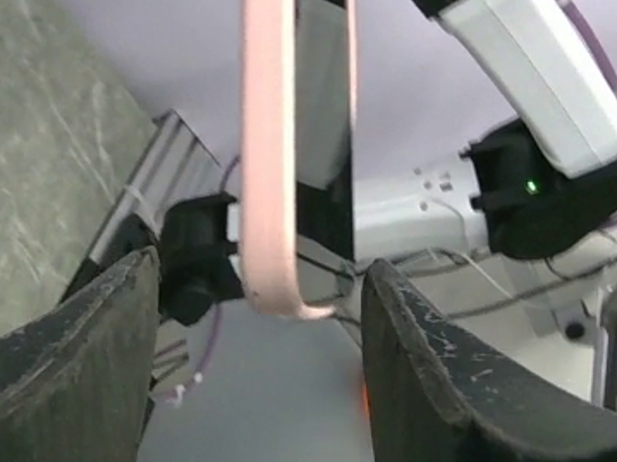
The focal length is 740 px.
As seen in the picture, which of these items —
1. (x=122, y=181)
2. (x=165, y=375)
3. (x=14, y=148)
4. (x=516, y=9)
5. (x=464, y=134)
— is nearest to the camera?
(x=516, y=9)

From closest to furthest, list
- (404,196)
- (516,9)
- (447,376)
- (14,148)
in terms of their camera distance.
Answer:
(447,376) → (516,9) → (404,196) → (14,148)

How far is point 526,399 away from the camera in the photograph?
8.1cm

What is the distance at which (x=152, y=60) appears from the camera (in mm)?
839

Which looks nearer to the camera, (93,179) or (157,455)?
(157,455)

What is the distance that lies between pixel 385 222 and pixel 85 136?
1.111 ft

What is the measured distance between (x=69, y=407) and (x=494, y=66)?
379mm

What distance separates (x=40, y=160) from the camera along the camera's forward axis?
0.654 metres

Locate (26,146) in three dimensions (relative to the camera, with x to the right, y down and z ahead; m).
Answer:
(-0.249, -0.075, 0.644)

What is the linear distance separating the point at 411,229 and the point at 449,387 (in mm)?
466

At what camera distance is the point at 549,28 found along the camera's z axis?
0.405 m

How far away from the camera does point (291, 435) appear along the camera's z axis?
84.0 centimetres

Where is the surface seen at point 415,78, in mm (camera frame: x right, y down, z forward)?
(115, -167, 802)

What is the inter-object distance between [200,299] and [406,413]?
0.500 m

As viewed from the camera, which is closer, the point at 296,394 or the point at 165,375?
the point at 165,375

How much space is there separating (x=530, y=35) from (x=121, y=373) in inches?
13.92

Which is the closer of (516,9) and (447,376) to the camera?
(447,376)

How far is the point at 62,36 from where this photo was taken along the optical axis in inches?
29.32

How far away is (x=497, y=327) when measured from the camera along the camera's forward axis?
48.52 inches

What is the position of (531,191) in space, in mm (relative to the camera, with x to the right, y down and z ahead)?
(157, -29, 526)

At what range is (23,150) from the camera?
0.639 meters

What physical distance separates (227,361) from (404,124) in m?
0.327

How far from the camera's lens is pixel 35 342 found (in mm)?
96
